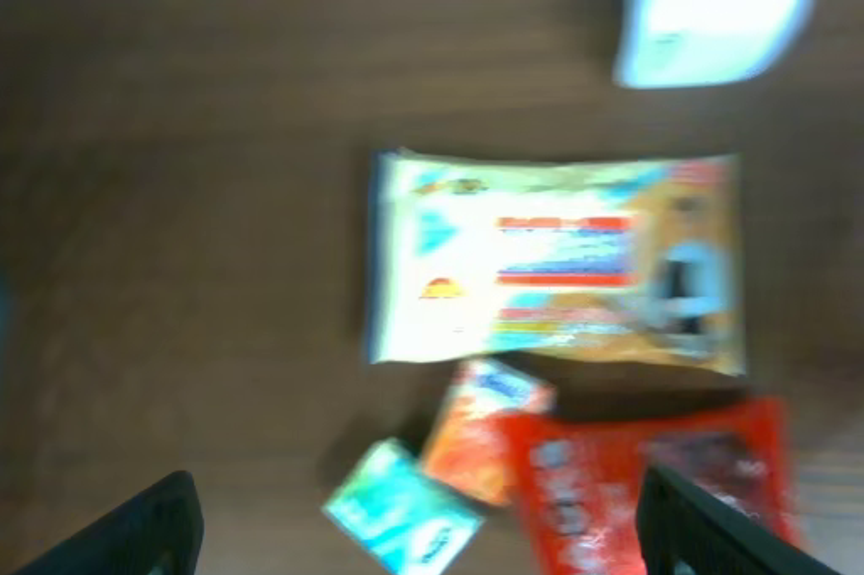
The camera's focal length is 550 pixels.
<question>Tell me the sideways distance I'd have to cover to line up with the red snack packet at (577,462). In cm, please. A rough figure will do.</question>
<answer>right by 9 cm</answer>
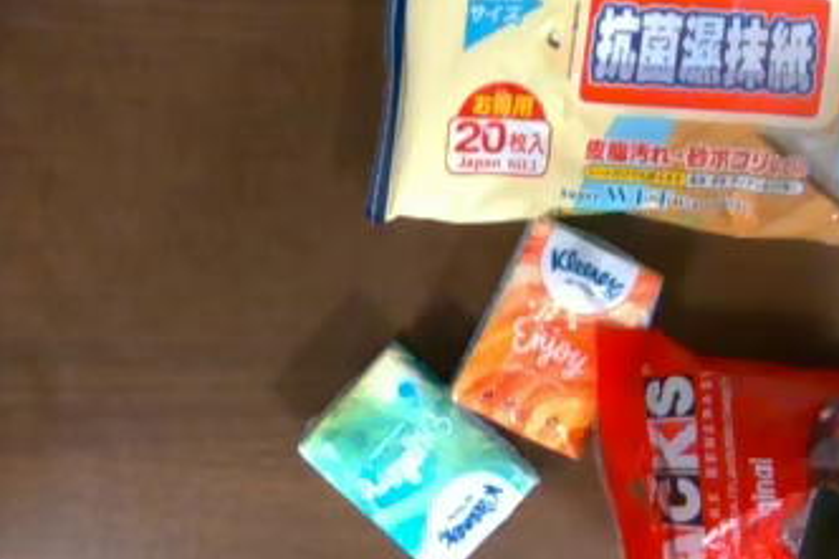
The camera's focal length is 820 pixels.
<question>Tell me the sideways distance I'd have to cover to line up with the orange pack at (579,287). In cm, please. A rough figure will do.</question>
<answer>right by 6 cm</answer>
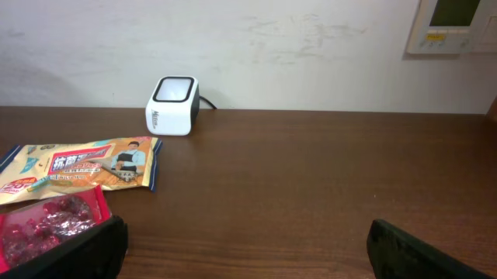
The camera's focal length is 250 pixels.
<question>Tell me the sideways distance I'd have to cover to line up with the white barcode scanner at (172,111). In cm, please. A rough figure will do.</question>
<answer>left by 15 cm</answer>
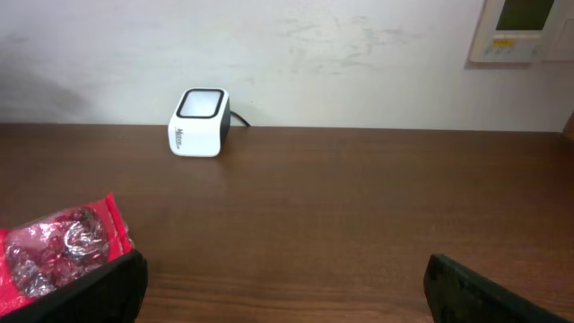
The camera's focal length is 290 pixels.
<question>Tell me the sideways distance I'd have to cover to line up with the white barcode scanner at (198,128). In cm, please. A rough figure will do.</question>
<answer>left by 15 cm</answer>
